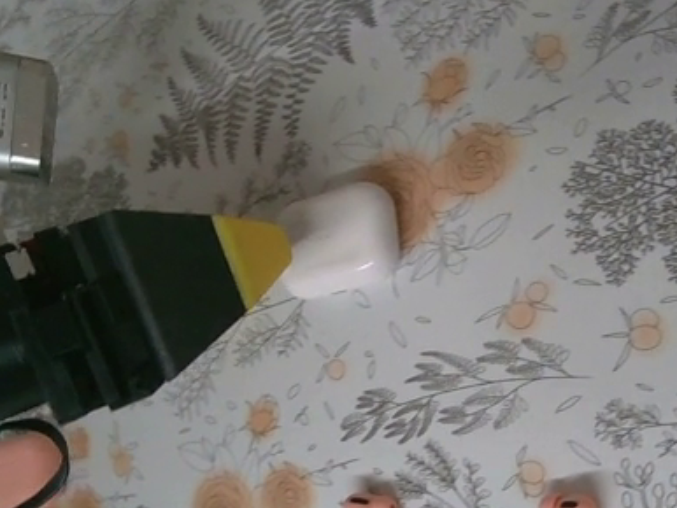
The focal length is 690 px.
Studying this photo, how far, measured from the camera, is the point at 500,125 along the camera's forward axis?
27.9 centimetres

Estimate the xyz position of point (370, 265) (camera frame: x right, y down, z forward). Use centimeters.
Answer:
(1.4, 0.5, 28.3)

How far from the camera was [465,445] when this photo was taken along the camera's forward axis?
0.869ft

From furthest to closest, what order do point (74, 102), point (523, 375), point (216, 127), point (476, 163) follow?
1. point (74, 102)
2. point (216, 127)
3. point (476, 163)
4. point (523, 375)

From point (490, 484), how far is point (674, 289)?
10.1 centimetres

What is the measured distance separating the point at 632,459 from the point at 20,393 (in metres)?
0.21

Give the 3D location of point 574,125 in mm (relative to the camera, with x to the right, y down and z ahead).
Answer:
(91, -50, 261)

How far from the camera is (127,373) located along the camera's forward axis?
23.7 centimetres

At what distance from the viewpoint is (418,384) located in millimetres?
282

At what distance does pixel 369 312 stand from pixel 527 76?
11.8 centimetres

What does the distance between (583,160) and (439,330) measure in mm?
88

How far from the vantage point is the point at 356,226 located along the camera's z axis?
0.940 feet

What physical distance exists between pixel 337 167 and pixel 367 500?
0.15 m

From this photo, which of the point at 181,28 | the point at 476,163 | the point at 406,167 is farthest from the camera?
the point at 181,28

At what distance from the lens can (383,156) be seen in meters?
0.31

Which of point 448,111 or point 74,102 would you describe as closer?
point 448,111

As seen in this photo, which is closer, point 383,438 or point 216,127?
point 383,438

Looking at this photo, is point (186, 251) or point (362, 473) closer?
point (186, 251)

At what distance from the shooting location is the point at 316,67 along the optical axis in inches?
13.44

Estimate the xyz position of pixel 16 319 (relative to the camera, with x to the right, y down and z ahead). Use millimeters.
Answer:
(-102, 22, 228)

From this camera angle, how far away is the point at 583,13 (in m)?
0.27

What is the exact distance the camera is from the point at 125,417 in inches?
15.03

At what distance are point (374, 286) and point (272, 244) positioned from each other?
61 millimetres
